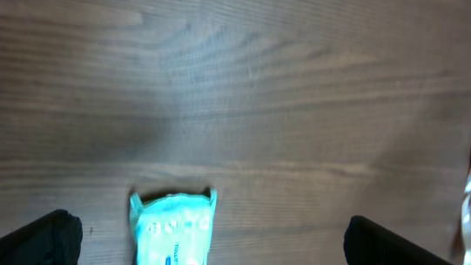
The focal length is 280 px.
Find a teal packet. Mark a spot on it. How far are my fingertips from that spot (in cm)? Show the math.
Where the fingertips would meet: at (207, 227), depth: about 9.5 cm
Teal packet: at (171, 220), depth: about 24.1 cm
Forward = object depth - fingertip depth = 24.1 - 9.5 = 14.6 cm
Right of the fingertips: about -3.2 cm
Down from the fingertips: about 4.6 cm
Distance = sqrt(forward^2 + right^2 + down^2) = sqrt(14.6^2 + (-3.2)^2 + 4.6^2) = 15.6 cm
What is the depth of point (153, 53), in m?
0.23
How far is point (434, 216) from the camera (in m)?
0.39
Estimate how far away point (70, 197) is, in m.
0.23
